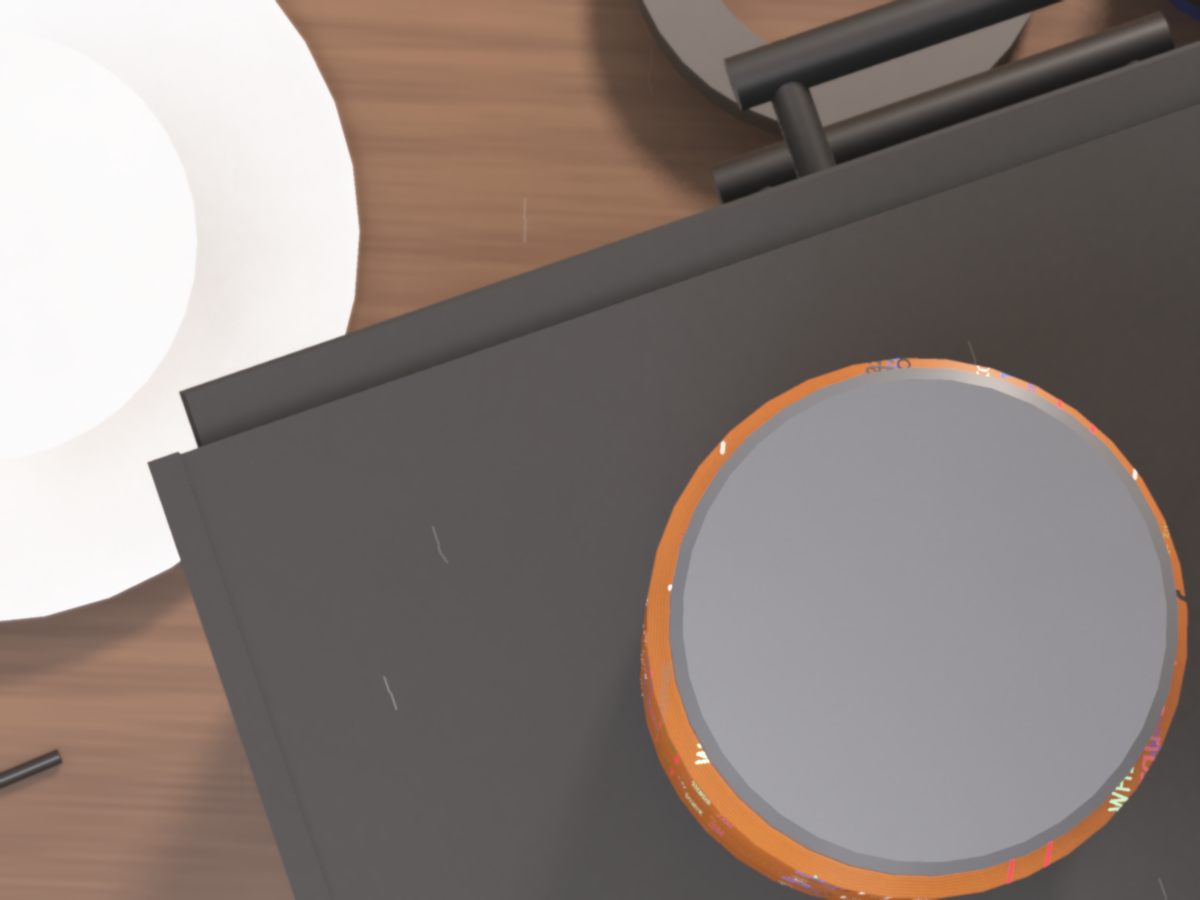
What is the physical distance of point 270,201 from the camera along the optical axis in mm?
1402

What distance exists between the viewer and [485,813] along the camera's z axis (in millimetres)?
959

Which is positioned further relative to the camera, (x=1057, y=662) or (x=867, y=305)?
(x=867, y=305)

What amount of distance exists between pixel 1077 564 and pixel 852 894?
79mm

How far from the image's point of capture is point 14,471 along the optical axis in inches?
55.15

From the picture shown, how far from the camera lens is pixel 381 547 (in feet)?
3.16

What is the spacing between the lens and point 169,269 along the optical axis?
140.7 centimetres

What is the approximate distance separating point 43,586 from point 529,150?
173 millimetres

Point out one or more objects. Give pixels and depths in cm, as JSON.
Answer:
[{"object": "jar", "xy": [911, 633], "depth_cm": 81.7}]

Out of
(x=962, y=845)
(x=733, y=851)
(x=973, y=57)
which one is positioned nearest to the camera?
(x=962, y=845)

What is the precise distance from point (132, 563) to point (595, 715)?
17.55 inches

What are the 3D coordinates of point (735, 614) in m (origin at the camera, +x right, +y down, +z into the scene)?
(0.021, 0.025, 0.818)

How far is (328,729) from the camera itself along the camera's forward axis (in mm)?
961

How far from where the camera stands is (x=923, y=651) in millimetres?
817

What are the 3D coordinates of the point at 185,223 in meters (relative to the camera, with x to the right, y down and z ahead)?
(-0.110, -0.060, 1.408)

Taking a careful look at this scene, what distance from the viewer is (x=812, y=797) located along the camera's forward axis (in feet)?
2.67

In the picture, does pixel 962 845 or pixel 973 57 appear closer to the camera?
pixel 962 845

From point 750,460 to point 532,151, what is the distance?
0.60 metres
